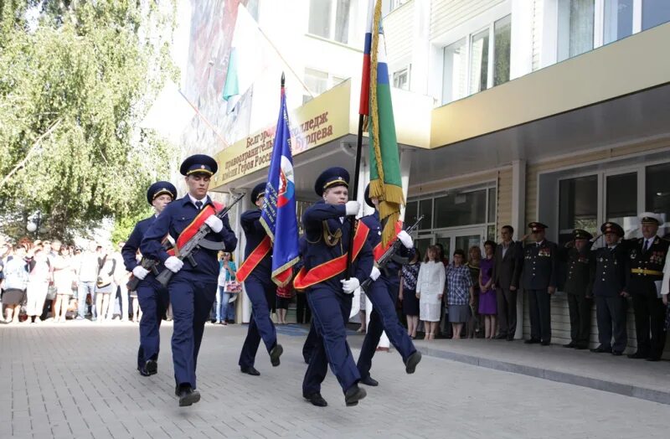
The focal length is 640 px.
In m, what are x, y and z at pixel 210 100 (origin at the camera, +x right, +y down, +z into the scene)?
(-4.53, -4.32, 23.39)

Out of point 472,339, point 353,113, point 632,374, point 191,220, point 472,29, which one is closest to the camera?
point 191,220

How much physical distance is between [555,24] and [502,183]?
2992 millimetres

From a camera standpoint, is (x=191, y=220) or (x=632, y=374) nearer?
(x=191, y=220)

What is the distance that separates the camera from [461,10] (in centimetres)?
1341

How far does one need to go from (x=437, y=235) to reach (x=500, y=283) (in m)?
3.52

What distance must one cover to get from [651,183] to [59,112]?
16036mm

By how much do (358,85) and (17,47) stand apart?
12625 mm

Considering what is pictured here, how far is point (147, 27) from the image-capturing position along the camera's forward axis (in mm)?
21188

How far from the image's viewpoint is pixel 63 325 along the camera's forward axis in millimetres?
13531

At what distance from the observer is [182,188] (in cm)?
2559

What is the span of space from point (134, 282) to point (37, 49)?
45.2 feet

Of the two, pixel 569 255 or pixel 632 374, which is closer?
pixel 632 374

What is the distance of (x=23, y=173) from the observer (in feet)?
59.6

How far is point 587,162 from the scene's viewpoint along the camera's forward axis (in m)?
10.6

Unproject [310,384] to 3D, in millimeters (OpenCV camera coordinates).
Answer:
(-207, 1389, 5387)

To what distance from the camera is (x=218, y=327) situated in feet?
46.4

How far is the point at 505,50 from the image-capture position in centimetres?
1250

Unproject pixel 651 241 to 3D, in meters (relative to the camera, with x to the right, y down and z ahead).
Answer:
(4.29, 0.30, 8.71)

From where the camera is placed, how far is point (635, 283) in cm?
863

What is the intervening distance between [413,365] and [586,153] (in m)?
6.50

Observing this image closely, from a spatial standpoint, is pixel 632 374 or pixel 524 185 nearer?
pixel 632 374

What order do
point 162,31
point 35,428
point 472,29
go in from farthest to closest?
point 162,31 > point 472,29 > point 35,428
